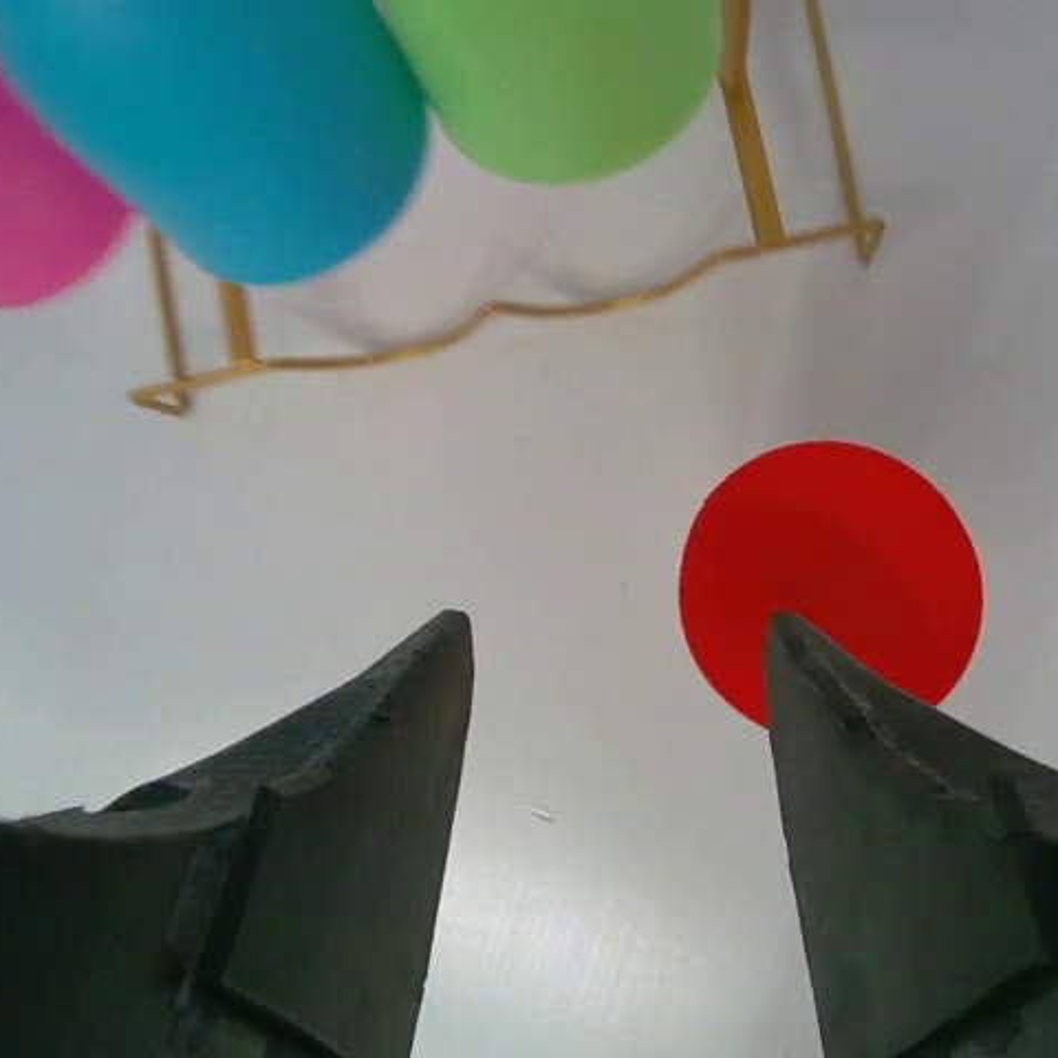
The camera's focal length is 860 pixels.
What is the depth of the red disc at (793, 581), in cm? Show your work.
Physical size ≈ 8.4 cm
Opposite edges: (678, 595), (976, 561)
Size in pixels = sqrt((976 - 678)^2 + (595 - 561)^2) = 300 px
Depth = focal length * physical size / size in pixels = 860 * 8.4 / 300 = 24.1 cm
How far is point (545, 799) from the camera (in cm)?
40.5
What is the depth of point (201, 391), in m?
0.42
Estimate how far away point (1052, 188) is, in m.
0.40
